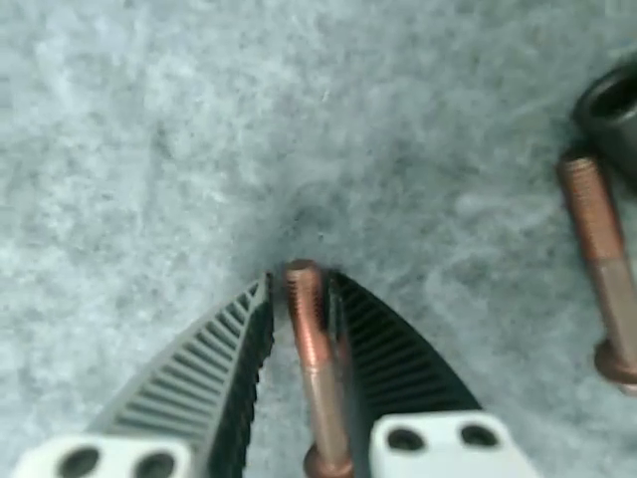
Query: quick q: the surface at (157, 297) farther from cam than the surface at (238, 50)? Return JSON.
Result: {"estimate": true}
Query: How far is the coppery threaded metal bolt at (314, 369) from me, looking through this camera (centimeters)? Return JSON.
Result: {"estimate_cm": 11.7}
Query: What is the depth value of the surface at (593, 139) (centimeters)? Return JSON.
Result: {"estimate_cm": 10.3}
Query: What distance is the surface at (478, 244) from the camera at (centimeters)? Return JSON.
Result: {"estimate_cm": 11.5}
